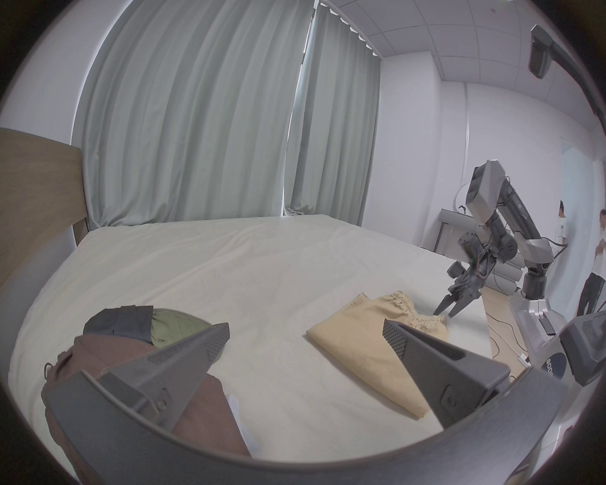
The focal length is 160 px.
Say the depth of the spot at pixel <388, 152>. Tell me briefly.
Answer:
184.8 cm from the camera.
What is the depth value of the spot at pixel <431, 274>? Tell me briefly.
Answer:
Looks like 61.5 cm.
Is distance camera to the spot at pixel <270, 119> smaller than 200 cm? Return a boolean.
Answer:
True
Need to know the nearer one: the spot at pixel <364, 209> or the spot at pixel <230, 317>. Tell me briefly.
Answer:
The spot at pixel <230, 317>, I think.
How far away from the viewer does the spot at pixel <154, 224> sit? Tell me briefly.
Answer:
Approximately 77.2 cm.
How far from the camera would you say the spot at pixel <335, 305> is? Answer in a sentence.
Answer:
That's 39.2 cm.
